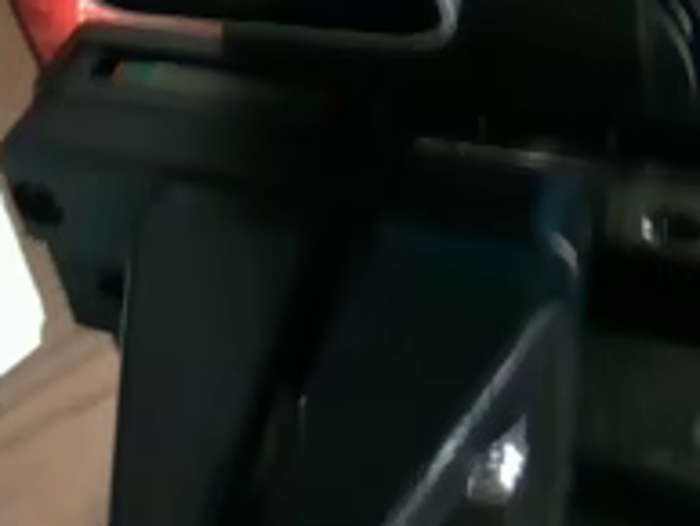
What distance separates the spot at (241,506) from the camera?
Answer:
11.6cm
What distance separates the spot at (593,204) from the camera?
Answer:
13.2cm
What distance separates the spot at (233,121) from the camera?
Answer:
13.8cm
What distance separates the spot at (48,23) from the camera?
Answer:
36.4cm
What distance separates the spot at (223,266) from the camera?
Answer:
12.7cm
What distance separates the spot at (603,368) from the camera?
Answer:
14.3cm
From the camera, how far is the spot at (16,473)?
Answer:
33.9cm
